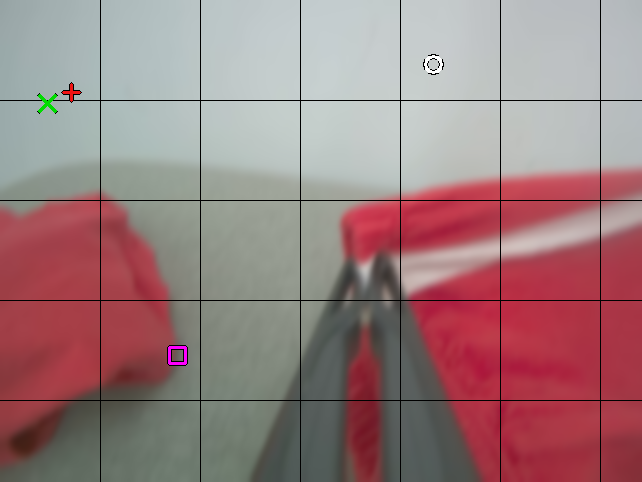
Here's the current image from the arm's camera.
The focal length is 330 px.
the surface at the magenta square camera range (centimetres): 16.2
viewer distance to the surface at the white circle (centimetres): 43.1
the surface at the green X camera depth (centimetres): 51.6
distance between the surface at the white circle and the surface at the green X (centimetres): 56.4
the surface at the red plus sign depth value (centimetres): 50.4
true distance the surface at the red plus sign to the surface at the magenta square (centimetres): 52.4
